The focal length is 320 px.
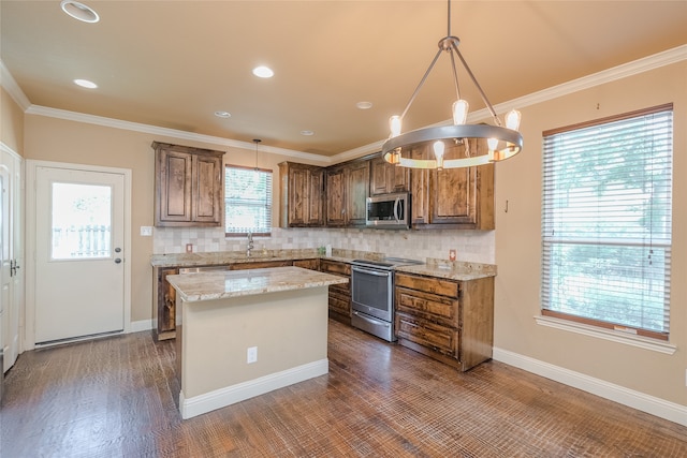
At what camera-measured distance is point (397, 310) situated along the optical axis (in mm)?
3824

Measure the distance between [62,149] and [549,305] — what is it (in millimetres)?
5523

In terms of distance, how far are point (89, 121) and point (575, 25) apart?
4.89 metres

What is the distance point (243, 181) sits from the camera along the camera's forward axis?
5.10 meters

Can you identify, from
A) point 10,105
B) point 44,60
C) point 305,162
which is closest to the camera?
point 44,60

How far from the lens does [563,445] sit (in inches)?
83.2

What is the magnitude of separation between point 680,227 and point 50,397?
196 inches

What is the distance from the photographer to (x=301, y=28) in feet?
6.98

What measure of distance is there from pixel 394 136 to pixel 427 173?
81.5 inches

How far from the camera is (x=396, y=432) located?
2.21m

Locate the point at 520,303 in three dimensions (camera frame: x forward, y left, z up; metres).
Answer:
(3.27, -1.79, -0.75)

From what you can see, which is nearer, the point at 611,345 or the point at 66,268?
the point at 611,345

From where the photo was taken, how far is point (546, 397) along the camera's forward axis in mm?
2699

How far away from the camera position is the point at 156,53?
2.43m

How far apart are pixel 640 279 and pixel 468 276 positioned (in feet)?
4.23

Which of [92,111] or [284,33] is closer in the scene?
[284,33]

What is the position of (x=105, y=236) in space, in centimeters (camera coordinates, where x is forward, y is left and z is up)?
(398, 293, -9)

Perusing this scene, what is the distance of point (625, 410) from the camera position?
252 centimetres

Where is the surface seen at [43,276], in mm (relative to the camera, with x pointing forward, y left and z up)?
(3645, 3385, -533)

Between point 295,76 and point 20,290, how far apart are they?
368cm

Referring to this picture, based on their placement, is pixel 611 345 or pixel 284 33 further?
pixel 611 345

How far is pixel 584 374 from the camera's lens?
282 centimetres

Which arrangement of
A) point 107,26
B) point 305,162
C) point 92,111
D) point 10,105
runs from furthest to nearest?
point 305,162 → point 92,111 → point 10,105 → point 107,26
